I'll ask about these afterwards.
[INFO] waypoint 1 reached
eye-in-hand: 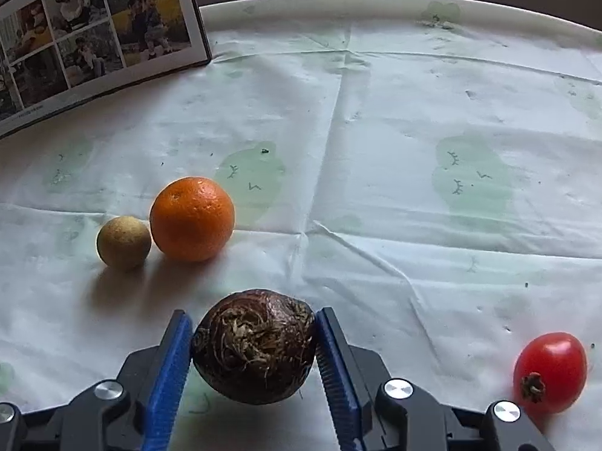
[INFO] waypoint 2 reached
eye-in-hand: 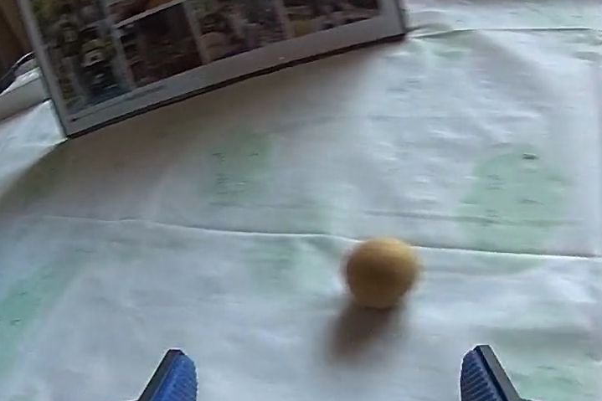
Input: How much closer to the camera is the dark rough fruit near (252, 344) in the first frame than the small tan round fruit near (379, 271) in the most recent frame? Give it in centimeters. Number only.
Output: 7.8
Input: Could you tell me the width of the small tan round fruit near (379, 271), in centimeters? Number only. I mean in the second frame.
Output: 2.8
